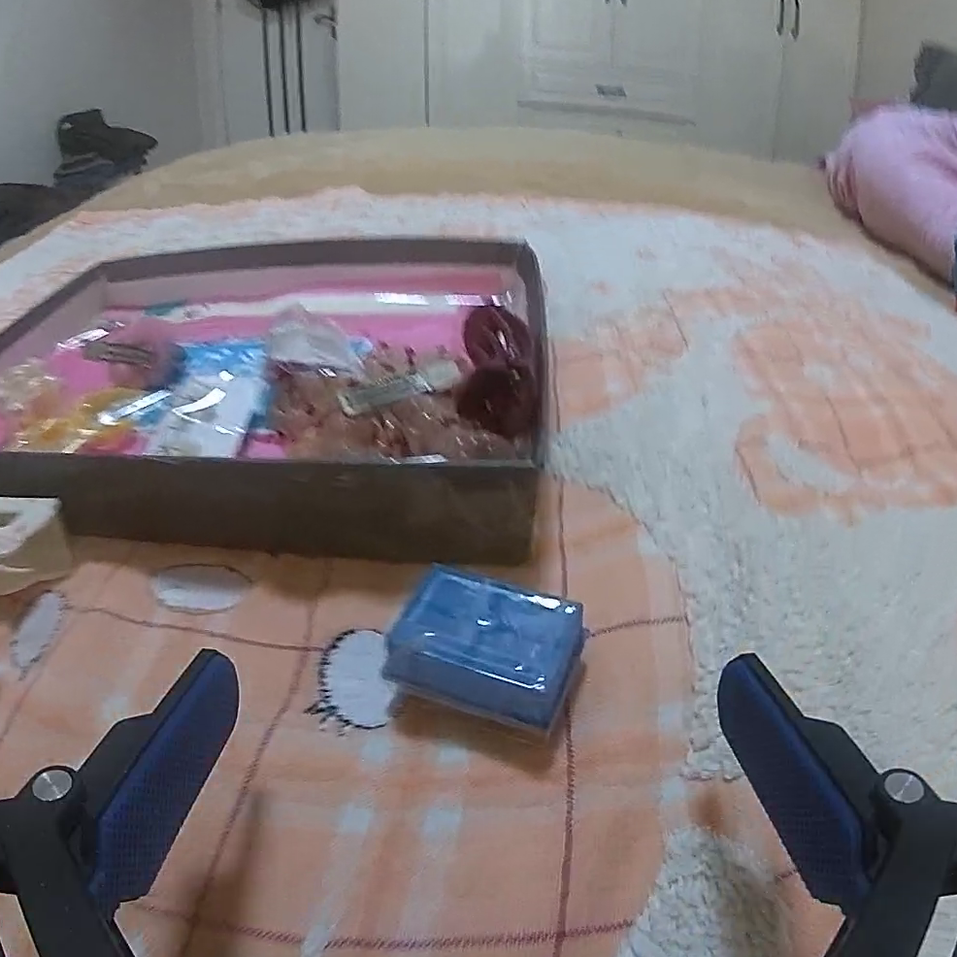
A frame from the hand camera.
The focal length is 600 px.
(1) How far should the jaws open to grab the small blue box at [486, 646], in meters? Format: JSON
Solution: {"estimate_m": 0.043}
